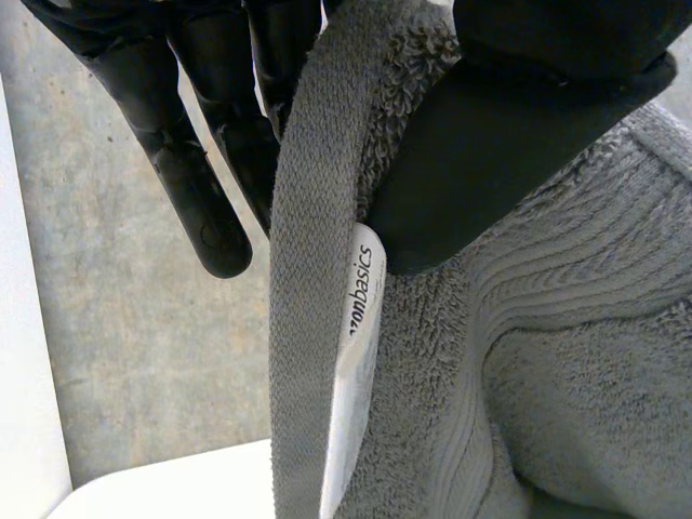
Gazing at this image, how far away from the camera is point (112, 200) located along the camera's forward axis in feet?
1.975

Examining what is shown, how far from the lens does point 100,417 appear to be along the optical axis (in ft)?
1.977

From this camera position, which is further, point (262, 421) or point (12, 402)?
point (262, 421)

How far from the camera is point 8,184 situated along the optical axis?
1.824 feet

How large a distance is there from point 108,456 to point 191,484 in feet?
0.549

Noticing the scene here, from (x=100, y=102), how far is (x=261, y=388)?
474mm

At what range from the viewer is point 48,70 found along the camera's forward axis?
0.585m

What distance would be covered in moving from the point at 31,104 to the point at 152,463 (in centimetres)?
53.5

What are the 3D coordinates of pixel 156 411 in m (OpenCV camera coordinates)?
(-0.277, 0.216, 0.613)

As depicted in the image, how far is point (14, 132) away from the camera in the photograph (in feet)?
1.906

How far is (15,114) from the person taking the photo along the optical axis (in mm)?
581

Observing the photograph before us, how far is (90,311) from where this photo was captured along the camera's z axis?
1.967ft

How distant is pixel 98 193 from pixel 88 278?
0.402 feet

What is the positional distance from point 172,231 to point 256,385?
0.258 meters

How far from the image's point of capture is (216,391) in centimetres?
62.5

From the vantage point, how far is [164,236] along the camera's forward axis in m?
0.613

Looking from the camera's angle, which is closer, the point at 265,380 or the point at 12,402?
the point at 12,402

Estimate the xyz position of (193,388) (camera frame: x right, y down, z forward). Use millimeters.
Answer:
(-226, 184, 620)

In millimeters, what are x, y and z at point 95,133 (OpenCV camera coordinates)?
(-356, -184, 597)

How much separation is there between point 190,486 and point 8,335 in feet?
0.939
